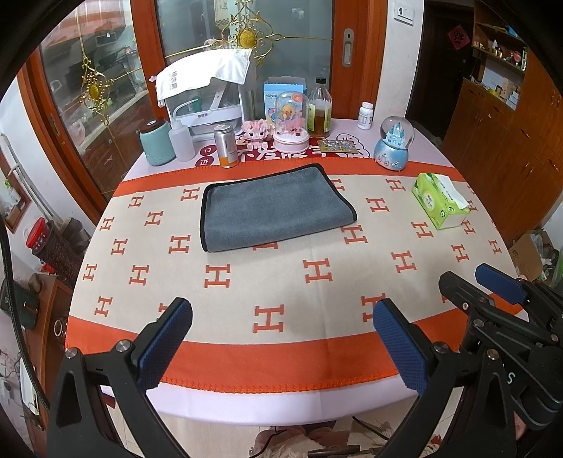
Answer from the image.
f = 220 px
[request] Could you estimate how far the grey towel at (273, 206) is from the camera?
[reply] 446 millimeters
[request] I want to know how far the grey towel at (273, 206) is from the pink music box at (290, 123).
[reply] 271 millimeters
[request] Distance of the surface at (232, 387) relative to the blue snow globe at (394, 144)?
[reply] 648 millimeters
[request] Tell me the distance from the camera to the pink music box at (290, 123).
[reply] 540 millimeters
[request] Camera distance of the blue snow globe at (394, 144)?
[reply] 490 millimeters
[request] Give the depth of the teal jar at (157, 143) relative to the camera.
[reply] 527 millimeters
